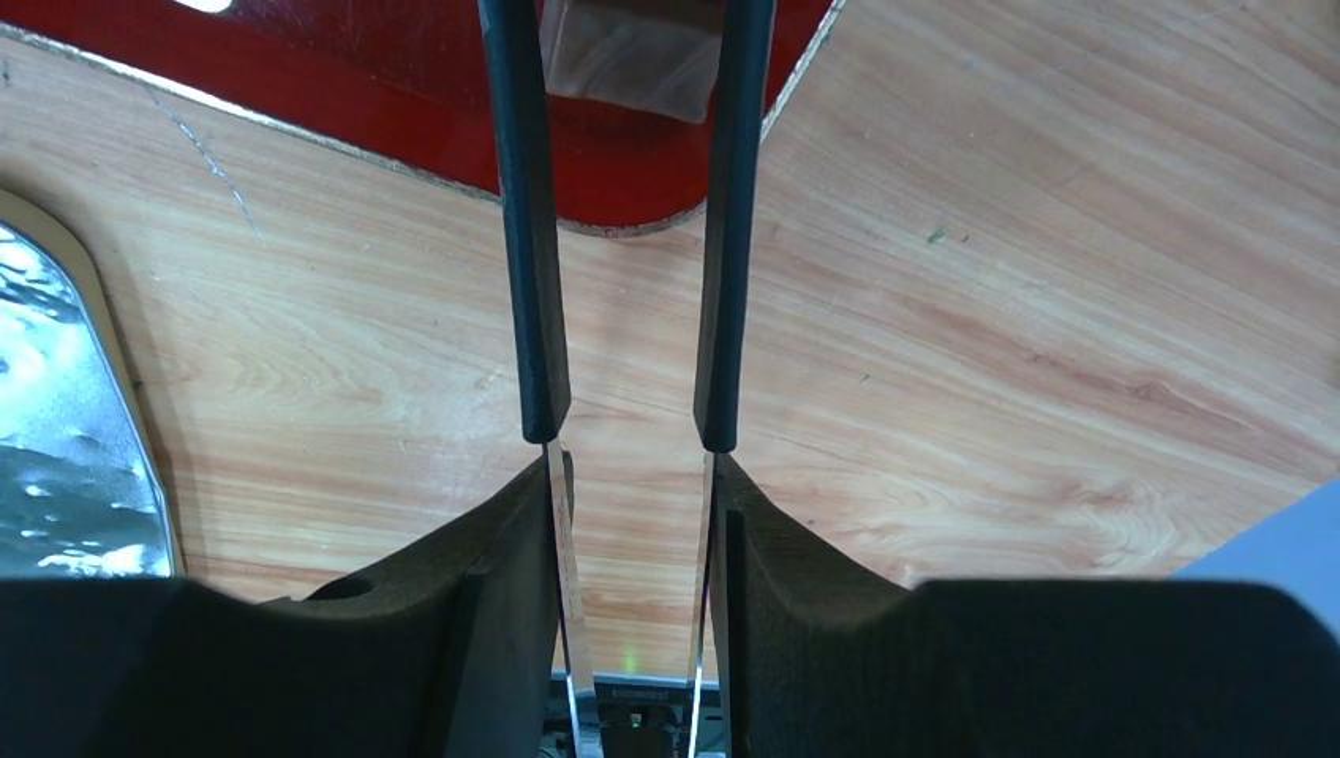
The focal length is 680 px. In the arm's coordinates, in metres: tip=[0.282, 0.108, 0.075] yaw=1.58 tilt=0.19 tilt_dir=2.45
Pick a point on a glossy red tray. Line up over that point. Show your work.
Glossy red tray: at (356, 70)
Spot straight below the gripper: (617, 309)
Error right in the picture ~ -0.051 m
Error up in the picture ~ 0.068 m
Picture right, in the arm's axes = (cos(yaw), sin(yaw)) = (cos(1.58), sin(1.58)) = (-0.009, 1.000)
Picture up, in the arm's axes = (-sin(yaw), cos(yaw)) = (-1.000, -0.009)
Move = error right * picture right + error up * picture up = -0.051 * (-0.009, 1.000) + 0.068 * (-1.000, -0.009) = (-0.068, -0.052) m
Goal = tip + move = (0.282, 0.108) + (-0.068, -0.052) = (0.214, 0.056) m
Distance to move = sqrt((-0.068)**2 + (-0.052)**2) = 0.086 m
Lined up before moving (within 0.02 m)? 0.086 >= 0.02, so no
